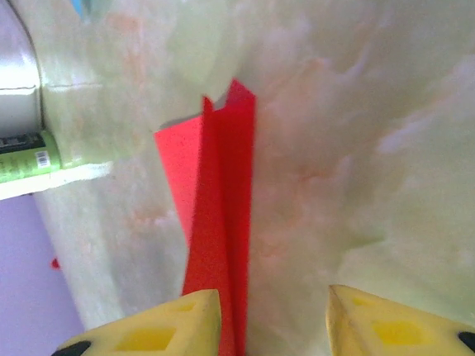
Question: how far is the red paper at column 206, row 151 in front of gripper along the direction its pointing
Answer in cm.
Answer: Around 5.8 centimetres to go.

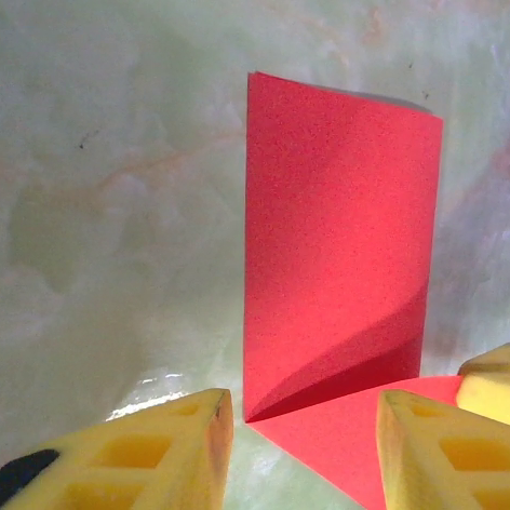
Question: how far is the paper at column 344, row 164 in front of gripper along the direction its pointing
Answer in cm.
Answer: Around 6.9 centimetres to go.

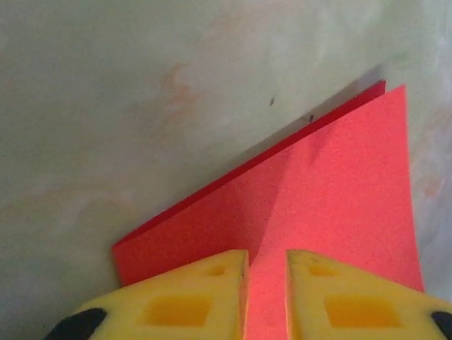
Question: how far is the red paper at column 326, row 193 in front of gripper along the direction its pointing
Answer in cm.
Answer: Around 2.2 centimetres to go.

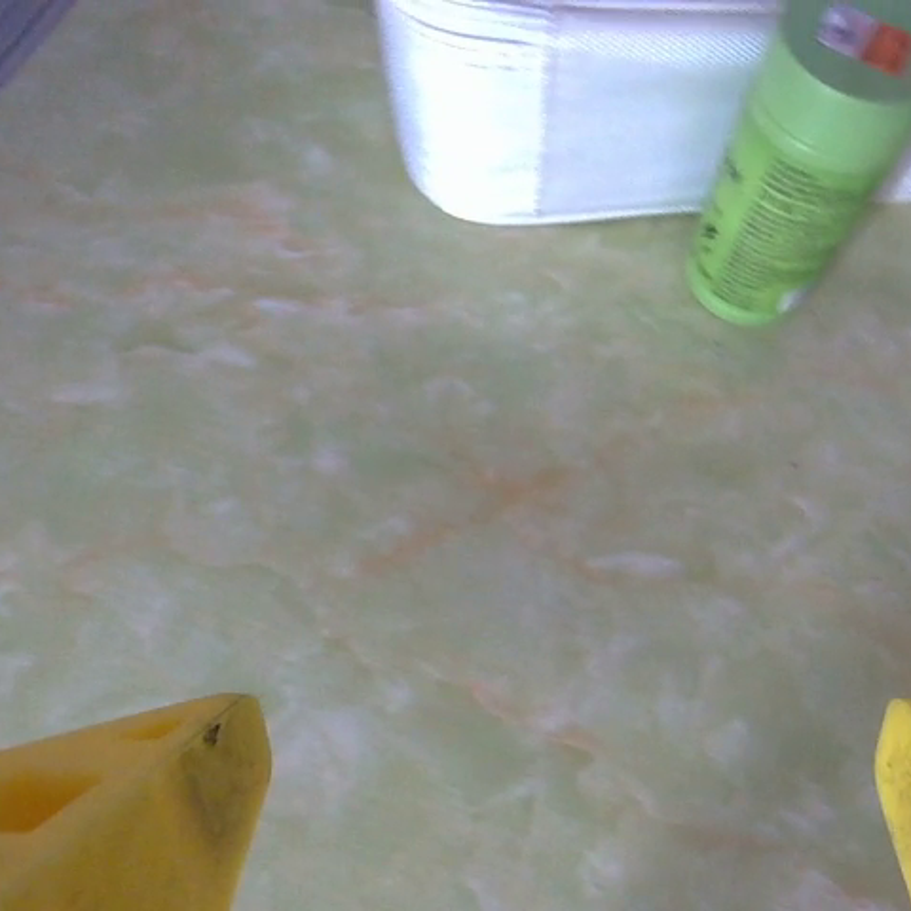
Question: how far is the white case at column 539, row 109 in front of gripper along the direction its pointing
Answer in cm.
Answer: Around 19.8 centimetres to go.

